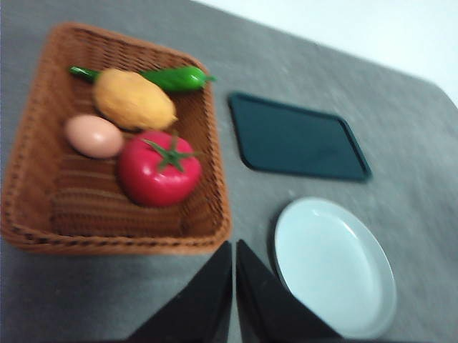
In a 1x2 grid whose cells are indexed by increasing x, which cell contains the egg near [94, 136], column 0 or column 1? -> column 0
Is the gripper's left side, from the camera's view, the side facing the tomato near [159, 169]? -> yes
